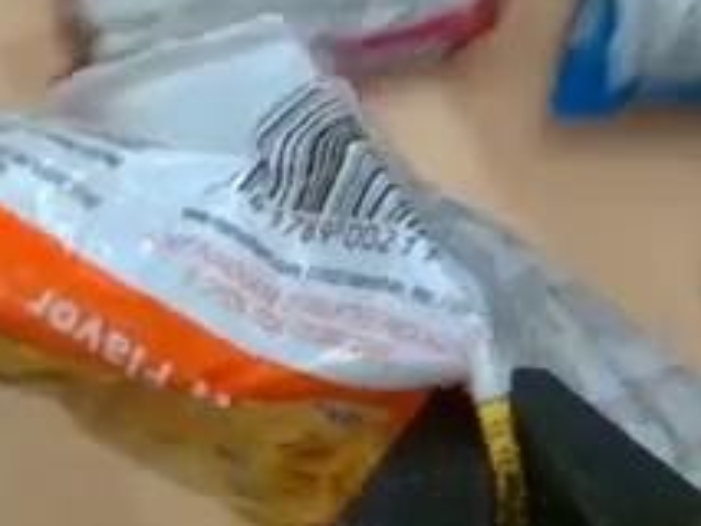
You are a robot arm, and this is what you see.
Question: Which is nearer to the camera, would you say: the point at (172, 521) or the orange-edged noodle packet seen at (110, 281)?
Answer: It looks like the orange-edged noodle packet seen at (110, 281) is nearer.

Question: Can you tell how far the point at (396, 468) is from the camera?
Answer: About 0.082m from the camera.

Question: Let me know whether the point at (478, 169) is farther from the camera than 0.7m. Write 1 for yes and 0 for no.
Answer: 0

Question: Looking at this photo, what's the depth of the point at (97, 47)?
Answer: I'd estimate 0.328m.

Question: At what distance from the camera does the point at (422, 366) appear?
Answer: Looks like 0.095m.

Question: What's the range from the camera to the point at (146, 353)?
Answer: Depth: 0.097m.

